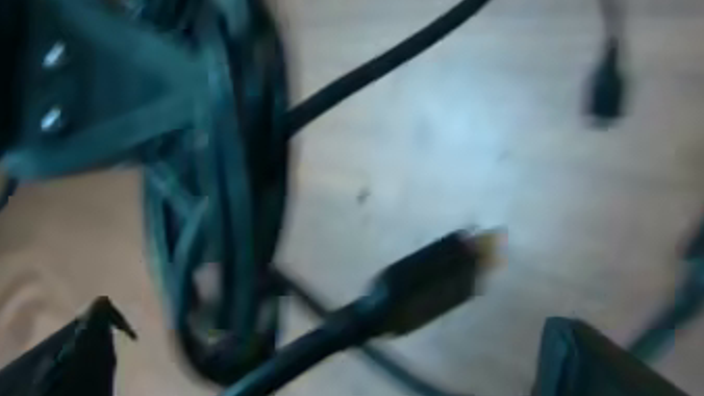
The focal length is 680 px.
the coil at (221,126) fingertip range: 0.068 m
